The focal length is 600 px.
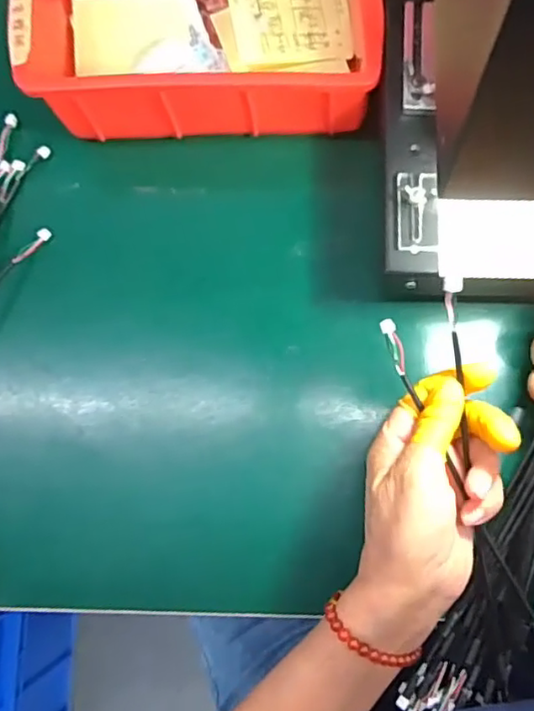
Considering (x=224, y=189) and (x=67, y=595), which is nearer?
(x=67, y=595)

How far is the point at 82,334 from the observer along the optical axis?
400 millimetres

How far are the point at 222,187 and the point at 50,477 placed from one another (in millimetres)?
209

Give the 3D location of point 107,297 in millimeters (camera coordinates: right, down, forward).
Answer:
(-98, -35, 403)

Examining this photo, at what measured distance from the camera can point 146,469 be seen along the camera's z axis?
0.38 m

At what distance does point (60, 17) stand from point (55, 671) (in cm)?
101.5

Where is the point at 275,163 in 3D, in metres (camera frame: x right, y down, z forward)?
(0.008, -0.120, 0.396)

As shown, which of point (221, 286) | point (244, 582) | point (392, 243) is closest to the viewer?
point (392, 243)

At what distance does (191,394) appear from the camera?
0.38 m

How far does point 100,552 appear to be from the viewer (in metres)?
0.37

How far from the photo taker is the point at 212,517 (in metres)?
0.36

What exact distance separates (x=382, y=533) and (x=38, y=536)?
0.707 ft

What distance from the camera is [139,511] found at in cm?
37.2

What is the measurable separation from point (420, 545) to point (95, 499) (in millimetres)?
206

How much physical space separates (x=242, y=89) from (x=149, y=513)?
0.25m

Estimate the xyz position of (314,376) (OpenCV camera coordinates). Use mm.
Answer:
(30, 13, 366)

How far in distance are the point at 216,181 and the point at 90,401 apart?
160 millimetres

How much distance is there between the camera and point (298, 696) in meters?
0.29

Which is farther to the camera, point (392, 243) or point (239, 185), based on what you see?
point (239, 185)

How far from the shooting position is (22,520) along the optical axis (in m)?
0.38

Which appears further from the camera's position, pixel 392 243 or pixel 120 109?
pixel 120 109

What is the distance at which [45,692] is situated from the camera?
1.01m

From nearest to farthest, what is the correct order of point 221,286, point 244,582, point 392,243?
point 392,243, point 244,582, point 221,286
